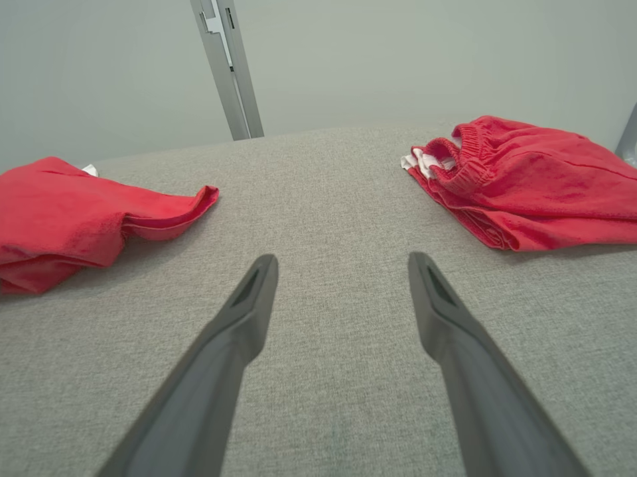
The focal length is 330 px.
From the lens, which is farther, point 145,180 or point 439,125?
point 439,125

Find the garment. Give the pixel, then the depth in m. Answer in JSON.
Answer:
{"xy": [26, 212], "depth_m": 0.222}

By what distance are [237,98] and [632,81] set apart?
96.7cm

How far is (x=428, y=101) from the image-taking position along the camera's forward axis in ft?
2.490

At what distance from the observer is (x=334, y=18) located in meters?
0.646

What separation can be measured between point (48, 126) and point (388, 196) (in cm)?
81.6

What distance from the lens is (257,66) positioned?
2.267 feet

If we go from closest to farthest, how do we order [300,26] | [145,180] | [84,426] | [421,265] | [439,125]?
[421,265] → [84,426] → [145,180] → [439,125] → [300,26]

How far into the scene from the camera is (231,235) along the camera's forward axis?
0.862 ft

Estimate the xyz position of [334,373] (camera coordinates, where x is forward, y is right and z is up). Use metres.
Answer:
(0.174, 0.009, -0.072)

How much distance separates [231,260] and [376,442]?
0.151 m

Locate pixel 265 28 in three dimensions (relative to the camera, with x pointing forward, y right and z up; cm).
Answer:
(65.0, -10.6, 42.3)

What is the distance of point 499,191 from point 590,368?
0.120 meters

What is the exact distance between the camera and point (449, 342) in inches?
2.96

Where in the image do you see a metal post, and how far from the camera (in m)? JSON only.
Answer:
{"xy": [227, 65], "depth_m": 0.681}

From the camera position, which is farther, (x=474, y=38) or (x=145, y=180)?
(x=474, y=38)

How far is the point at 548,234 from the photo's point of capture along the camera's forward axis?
0.676 ft

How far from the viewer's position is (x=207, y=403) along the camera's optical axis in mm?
62

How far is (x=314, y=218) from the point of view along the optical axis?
27.0cm
